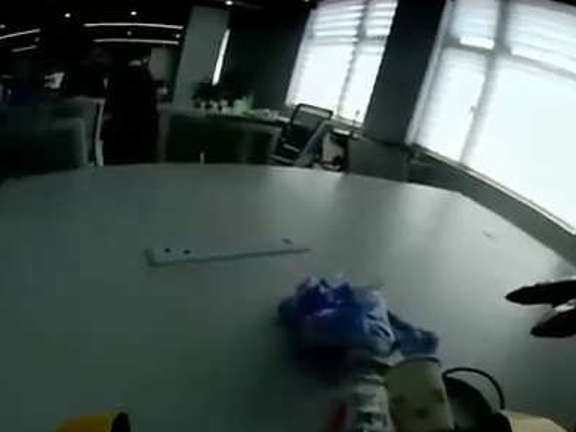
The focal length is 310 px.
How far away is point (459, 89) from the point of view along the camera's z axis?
7.639 ft

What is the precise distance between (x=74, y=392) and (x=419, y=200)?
104.2 cm

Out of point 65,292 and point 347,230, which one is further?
point 347,230

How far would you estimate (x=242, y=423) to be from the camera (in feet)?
0.800

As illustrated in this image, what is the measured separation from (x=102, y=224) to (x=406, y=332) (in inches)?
22.16

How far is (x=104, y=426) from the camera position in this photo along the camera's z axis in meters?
0.071

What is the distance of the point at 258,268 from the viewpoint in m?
0.481

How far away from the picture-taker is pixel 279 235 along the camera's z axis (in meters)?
0.590

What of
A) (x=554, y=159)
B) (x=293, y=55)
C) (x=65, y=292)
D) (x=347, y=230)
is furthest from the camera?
(x=293, y=55)

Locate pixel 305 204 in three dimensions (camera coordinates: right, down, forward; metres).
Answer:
(0.042, -0.027, 0.755)

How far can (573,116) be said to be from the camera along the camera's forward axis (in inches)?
55.30

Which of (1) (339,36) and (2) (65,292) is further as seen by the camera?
(1) (339,36)

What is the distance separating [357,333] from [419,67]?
118.50 inches

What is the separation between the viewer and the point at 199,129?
1.327 metres

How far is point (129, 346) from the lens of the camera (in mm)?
302

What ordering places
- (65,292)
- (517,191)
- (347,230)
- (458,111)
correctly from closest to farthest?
(65,292) → (347,230) → (517,191) → (458,111)

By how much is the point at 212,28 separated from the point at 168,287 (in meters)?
5.562

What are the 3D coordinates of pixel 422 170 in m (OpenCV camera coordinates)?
(1.185, -0.437, 2.621)

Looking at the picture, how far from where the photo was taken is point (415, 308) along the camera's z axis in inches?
17.37

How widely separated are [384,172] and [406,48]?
1.880 meters

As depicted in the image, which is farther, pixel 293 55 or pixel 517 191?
pixel 293 55

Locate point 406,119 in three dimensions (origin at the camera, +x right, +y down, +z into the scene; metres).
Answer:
(1.114, -0.983, 2.819)

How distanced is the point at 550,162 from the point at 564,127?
0.953 ft
